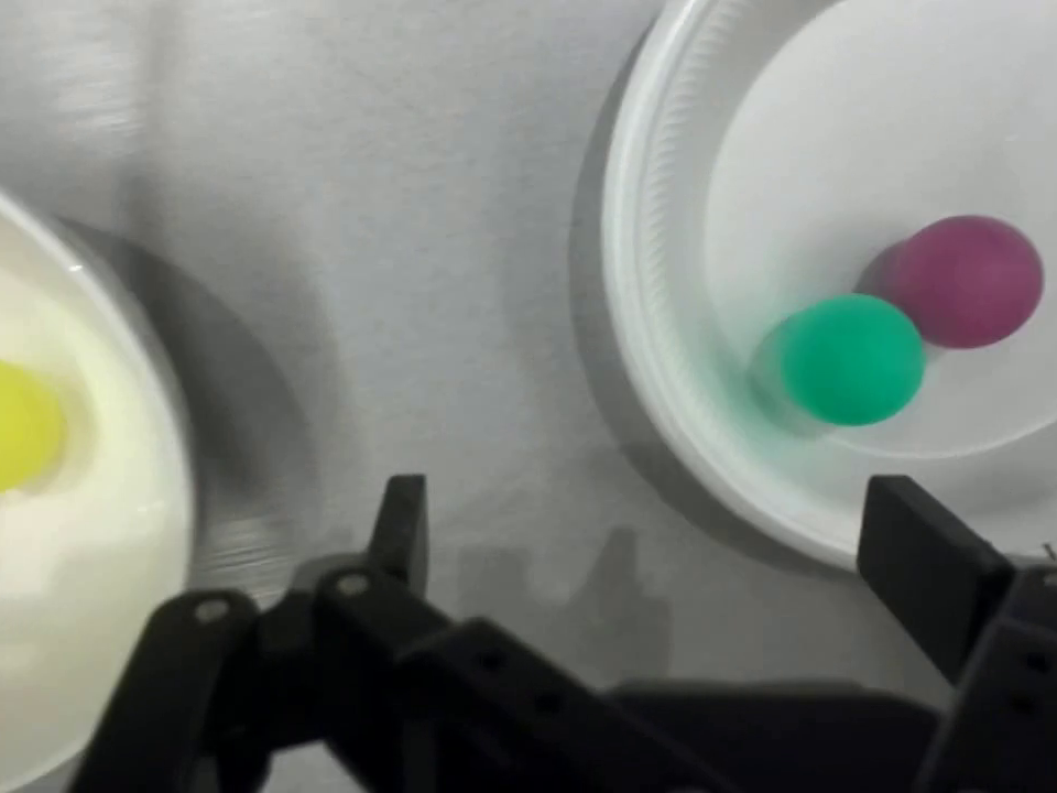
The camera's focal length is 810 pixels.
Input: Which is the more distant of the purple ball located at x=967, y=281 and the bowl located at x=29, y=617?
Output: bowl
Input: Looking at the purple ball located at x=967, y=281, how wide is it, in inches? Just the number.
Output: 1.5
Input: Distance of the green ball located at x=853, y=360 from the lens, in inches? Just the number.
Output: 8.7
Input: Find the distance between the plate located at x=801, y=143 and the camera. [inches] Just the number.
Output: 9.6
